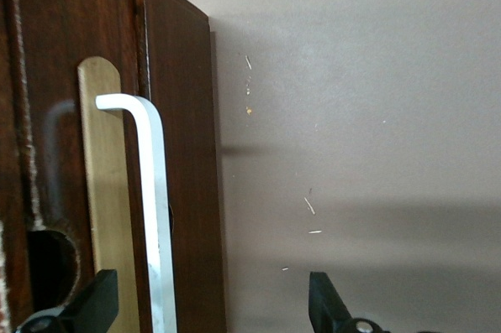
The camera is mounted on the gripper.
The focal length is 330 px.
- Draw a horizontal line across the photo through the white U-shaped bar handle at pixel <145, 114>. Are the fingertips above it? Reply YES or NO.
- NO
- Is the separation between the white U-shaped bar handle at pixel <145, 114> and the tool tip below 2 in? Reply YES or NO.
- NO
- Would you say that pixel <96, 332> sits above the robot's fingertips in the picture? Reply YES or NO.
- NO
